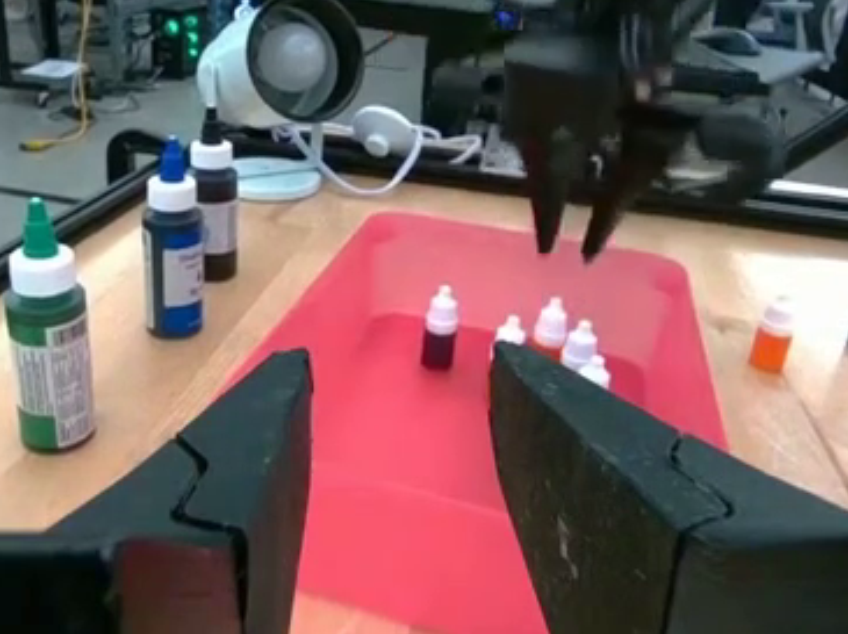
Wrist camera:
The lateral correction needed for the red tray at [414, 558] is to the right.
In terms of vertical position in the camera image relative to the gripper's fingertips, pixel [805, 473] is further down.
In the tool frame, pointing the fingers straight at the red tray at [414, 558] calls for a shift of 0.021 m to the right and 0.141 m down.
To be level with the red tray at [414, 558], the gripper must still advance 0.112 m.
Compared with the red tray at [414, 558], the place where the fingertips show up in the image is higher.
